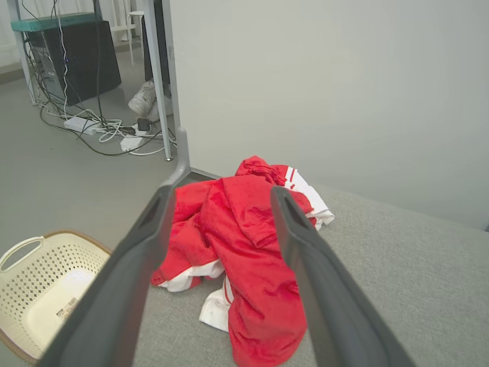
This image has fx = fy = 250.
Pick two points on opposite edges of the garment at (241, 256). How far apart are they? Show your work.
True size ≈ 21.3 cm
Edge pixels: (222, 330), (267, 163)
Size in pixels = sqrt((267 - 222)^2 + (330 - 163)^2) = 173 px
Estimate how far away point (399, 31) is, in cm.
51.0
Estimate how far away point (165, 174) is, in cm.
110.0
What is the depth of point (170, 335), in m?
0.263
